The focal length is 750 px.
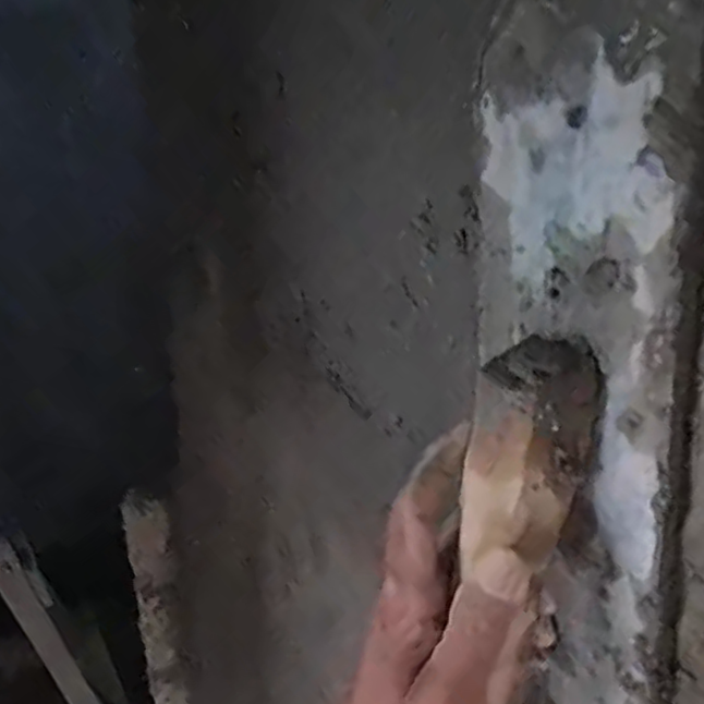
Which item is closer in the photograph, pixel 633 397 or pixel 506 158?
pixel 633 397

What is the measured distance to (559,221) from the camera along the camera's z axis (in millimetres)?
274

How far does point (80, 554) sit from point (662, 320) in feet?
4.927

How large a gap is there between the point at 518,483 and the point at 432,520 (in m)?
0.038

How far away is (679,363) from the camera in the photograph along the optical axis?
24.6 centimetres

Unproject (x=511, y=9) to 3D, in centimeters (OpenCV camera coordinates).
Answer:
(5.5, -11.8, 26.8)

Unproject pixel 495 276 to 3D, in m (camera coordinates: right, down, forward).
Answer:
(0.058, -0.030, 0.312)

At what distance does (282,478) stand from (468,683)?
2.452 ft

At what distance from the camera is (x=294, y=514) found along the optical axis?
105.2 centimetres

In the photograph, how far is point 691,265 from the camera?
0.235 metres

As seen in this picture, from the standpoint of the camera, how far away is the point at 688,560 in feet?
0.889

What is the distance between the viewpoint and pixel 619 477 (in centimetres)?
27.8

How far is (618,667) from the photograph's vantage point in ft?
0.986

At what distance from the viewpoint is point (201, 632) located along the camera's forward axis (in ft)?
3.488

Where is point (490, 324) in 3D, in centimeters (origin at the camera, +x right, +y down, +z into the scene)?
(5.8, -1.1, 32.0)

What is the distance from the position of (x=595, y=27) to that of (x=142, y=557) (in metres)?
0.849

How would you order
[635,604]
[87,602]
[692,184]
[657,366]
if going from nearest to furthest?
1. [692,184]
2. [657,366]
3. [635,604]
4. [87,602]

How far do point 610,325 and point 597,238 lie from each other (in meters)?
0.030

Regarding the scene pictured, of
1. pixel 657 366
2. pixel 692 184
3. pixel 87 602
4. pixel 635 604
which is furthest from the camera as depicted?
pixel 87 602

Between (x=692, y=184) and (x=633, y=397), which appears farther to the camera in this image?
(x=633, y=397)

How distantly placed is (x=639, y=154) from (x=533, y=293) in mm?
69

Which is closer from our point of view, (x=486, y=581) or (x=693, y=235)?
(x=693, y=235)

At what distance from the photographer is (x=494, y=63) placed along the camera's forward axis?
0.930ft
